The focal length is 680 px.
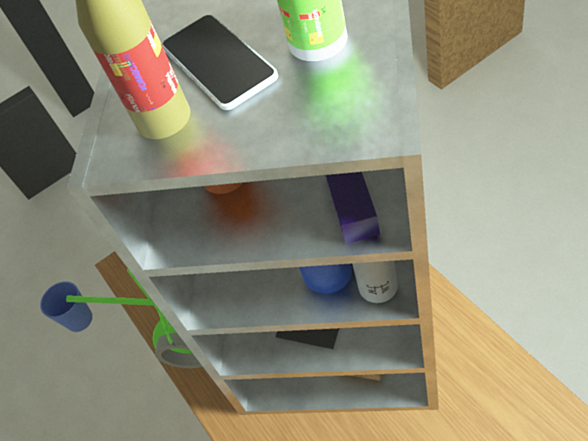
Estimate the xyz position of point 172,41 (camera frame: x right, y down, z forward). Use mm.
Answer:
(-139, -205, 781)

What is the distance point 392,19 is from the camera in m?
0.74

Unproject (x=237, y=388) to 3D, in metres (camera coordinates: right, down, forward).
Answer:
(-0.097, 0.289, 1.175)

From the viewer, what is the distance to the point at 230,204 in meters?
0.85

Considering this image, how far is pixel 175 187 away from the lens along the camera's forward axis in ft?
2.24

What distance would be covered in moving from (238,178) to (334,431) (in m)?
0.67

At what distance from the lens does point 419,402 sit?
45.97 inches

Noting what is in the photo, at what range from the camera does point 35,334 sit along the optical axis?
2.52 meters

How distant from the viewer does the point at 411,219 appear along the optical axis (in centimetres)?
71.2

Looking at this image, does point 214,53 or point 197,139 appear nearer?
point 197,139

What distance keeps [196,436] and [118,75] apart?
1.75 m

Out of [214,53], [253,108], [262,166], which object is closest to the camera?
[262,166]

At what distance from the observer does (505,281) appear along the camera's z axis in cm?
227.2

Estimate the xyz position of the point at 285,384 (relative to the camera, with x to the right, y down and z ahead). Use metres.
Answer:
(-0.015, 0.297, 1.234)

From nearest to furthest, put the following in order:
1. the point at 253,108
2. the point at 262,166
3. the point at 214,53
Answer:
the point at 262,166
the point at 253,108
the point at 214,53

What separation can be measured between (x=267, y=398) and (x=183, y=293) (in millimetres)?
368

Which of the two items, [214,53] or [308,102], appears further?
[214,53]

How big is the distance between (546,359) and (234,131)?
1714 mm

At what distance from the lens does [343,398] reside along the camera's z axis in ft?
3.93

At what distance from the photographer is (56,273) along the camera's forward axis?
8.745ft

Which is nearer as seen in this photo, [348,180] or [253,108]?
[253,108]

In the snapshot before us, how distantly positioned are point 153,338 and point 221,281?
42.3cm

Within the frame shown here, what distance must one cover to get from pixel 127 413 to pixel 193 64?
177.7 cm
